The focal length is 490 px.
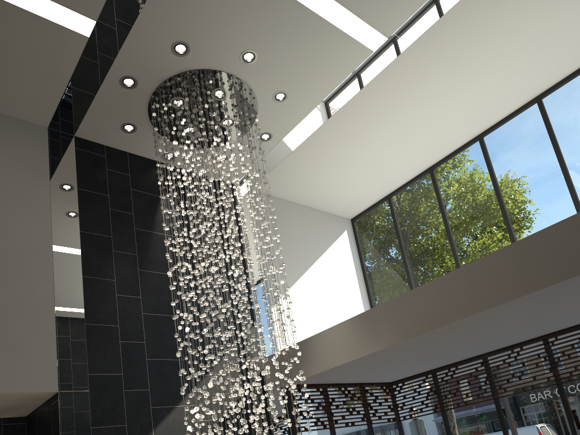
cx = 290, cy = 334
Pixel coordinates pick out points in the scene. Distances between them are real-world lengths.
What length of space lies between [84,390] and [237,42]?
3.90 meters

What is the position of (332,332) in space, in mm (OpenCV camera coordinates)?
(528, -26, 6114)

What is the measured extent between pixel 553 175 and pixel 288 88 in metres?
3.65

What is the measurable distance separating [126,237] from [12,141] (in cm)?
153

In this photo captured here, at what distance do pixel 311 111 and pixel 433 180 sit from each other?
2.60m

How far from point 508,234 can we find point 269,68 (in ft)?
12.8

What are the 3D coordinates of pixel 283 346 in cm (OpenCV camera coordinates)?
(-7, 13, 526)

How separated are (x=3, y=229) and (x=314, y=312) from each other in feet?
14.1

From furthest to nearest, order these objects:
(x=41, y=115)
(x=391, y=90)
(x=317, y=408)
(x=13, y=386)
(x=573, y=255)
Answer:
(x=317, y=408) > (x=391, y=90) > (x=41, y=115) > (x=13, y=386) > (x=573, y=255)

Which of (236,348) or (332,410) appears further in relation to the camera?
(332,410)

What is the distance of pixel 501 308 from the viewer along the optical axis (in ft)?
15.2

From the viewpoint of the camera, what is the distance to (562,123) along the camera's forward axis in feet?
20.9

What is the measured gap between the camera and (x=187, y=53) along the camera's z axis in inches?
198

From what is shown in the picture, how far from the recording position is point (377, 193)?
838cm

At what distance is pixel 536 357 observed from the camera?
255 inches

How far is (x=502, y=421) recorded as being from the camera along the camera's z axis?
6.75 m

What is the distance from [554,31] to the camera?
18.3ft

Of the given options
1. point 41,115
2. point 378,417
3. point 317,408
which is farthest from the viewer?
point 378,417

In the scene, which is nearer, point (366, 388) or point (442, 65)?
point (442, 65)

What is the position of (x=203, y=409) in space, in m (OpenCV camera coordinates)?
(-0.93, 0.81, 5.27)

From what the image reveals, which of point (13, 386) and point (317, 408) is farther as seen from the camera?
point (317, 408)

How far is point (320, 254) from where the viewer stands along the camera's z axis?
8216mm

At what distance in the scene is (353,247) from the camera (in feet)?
29.1
